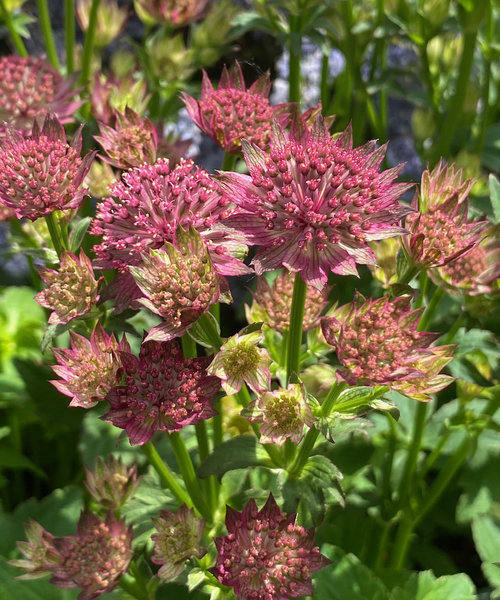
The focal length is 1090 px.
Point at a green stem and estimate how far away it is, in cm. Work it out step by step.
Position in the image: (295, 327)
Edge pixels: (287, 382), (299, 273)
Apparent size = sqrt((299 - 287)^2 + (382 - 273)^2) = 110 px
Actual size: about 2.0 cm
Distance = focal length * actual size / apparent size = 1090 * 2.0 / 110 = 19.8 cm
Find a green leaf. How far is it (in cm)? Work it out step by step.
Position in the image: (235, 456)
Edge pixels: (198, 468), (263, 448)
Apparent size = sqrt((263 - 198)^2 + (468 - 448)^2) = 68 px
Actual size: about 1.3 cm
Distance = focal length * actual size / apparent size = 1090 * 1.3 / 68 = 20.8 cm
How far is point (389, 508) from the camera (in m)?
0.271
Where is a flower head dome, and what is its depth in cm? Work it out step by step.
Position in the image: (315, 201)
Edge pixels: (225, 189), (409, 211)
Apparent size = sqrt((409 - 225)^2 + (211 - 189)^2) = 185 px
Actual size: about 3.3 cm
Distance = focal length * actual size / apparent size = 1090 * 3.3 / 185 = 19.4 cm
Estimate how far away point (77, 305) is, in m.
0.203
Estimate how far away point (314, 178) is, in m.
0.192
